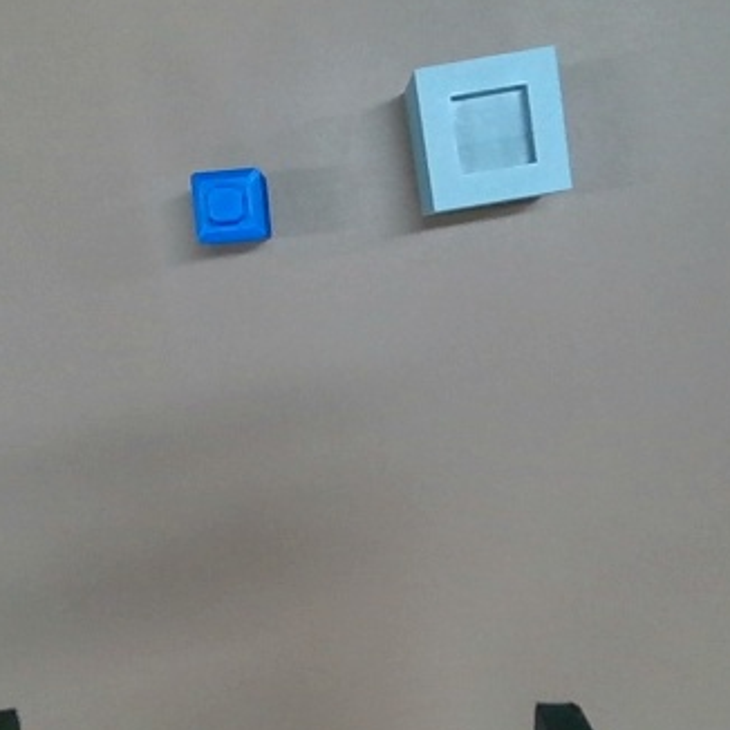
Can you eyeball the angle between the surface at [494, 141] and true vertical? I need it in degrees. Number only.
89
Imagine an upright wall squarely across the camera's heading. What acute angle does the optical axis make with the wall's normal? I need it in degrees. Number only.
84
